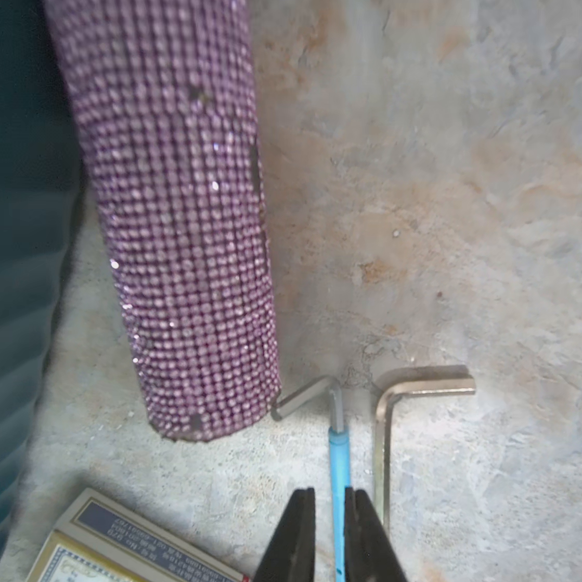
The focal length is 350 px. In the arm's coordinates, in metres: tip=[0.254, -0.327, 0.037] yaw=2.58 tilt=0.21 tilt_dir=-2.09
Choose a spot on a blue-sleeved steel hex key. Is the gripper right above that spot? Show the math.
Blue-sleeved steel hex key: at (339, 463)
Where the gripper would land: (336, 440)
Error right in the picture ≈ 0.000 m
Error up in the picture ≈ -0.008 m
Picture right, in the arm's axes = (cos(yaw), sin(yaw)) = (cos(2.58), sin(2.58)) = (-0.846, 0.533)
Picture up, in the arm's axes = (-sin(yaw), cos(yaw)) = (-0.533, -0.846)
Move = error right × picture right + error up × picture up = 0.000 × (-0.846, 0.533) + (-0.008) × (-0.533, -0.846) = (0.004, 0.007) m
Goal = tip + move = (0.254, -0.327) + (0.004, 0.007) = (0.258, -0.320) m
Distance to move = √(0.004² + 0.007²) = 0.008 m
Lined up (within 0.02 m)? 0.008 < 0.02, so yes
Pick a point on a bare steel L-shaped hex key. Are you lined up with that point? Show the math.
Bare steel L-shaped hex key: at (382, 447)
Where the gripper would land: (336, 440)
Error right in the picture ≈ 0.016 m
Error up in the picture ≈ -0.004 m
Picture right, in the arm's axes = (cos(yaw), sin(yaw)) = (cos(2.58), sin(2.58)) = (-0.846, 0.533)
Picture up, in the arm's axes = (-sin(yaw), cos(yaw)) = (-0.533, -0.846)
Move = error right × picture right + error up × picture up = 0.016 × (-0.846, 0.533) + (-0.004) × (-0.533, -0.846) = (-0.011, 0.012) m
Goal = tip + move = (0.254, -0.327) + (-0.011, 0.012) = (0.243, -0.315) m
Distance to move = √((-0.011)² + 0.012²) = 0.016 m
Lined up (within 0.02 m)? 0.016 < 0.02, so yes
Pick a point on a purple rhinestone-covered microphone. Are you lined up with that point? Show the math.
Purple rhinestone-covered microphone: at (181, 220)
Where the gripper would land: (336, 440)
Error right in the picture ≈ -0.031 m
Error up in the picture ≈ 0.069 m
Picture right, in the arm's axes = (cos(yaw), sin(yaw)) = (cos(2.58), sin(2.58)) = (-0.846, 0.533)
Picture up, in the arm's axes = (-sin(yaw), cos(yaw)) = (-0.533, -0.846)
Move = error right × picture right + error up × picture up = -0.031 × (-0.846, 0.533) + 0.069 × (-0.533, -0.846) = (-0.011, -0.075) m
Goal = tip + move = (0.254, -0.327) + (-0.011, -0.075) = (0.243, -0.402) m
Distance to move = √((-0.011)² + (-0.075)²) = 0.076 m
Lined up (within 0.02 m)? 0.076 ≥ 0.02, so no
